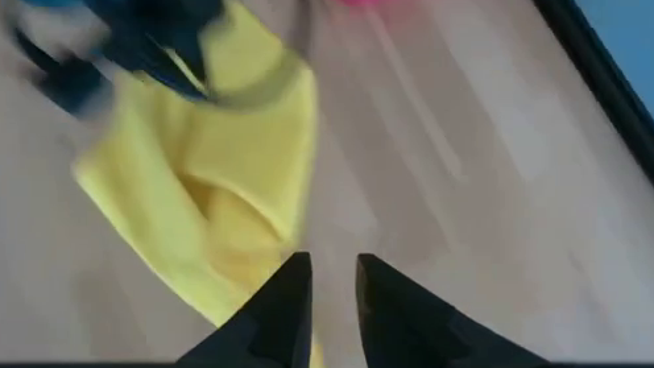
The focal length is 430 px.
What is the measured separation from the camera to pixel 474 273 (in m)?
0.389

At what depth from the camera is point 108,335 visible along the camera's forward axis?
36.5 cm

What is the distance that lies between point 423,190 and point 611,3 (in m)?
0.264

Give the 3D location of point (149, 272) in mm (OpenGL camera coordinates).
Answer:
(-163, -81, -378)

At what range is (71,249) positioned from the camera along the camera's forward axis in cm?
38.0

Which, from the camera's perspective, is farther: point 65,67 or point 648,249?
point 648,249

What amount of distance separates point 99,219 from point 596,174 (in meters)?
0.465

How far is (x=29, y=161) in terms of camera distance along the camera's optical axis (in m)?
0.395

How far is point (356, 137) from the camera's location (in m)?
0.411

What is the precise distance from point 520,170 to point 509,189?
0.021 meters

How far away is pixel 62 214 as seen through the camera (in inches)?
15.20

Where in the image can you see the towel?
[210,202]

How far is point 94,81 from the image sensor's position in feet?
0.884

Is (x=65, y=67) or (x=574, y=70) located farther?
(x=574, y=70)

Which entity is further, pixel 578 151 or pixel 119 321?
pixel 578 151

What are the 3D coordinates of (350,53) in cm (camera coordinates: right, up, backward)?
(2.2, 12.8, -42.8)

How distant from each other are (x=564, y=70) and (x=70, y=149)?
1.591 feet

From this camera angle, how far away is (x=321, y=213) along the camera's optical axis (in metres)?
0.395
